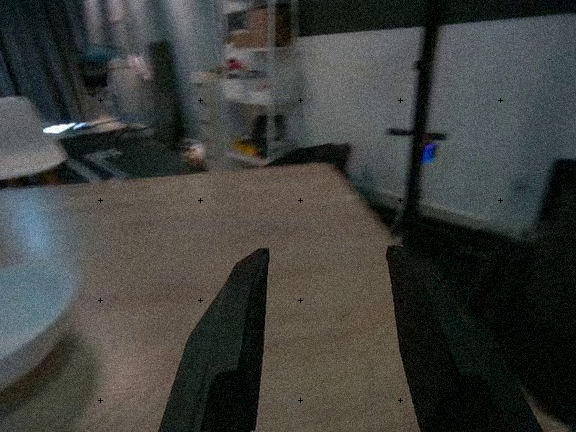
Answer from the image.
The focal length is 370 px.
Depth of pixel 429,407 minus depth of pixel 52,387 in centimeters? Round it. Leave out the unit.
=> -20
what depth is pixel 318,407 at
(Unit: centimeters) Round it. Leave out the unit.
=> 25
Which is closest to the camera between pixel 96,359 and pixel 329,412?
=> pixel 329,412
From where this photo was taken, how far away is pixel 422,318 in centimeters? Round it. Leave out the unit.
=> 8
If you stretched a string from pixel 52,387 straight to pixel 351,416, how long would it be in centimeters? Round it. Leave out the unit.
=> 22
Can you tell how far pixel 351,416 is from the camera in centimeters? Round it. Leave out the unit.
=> 25
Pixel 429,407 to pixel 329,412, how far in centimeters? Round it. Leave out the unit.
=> 20
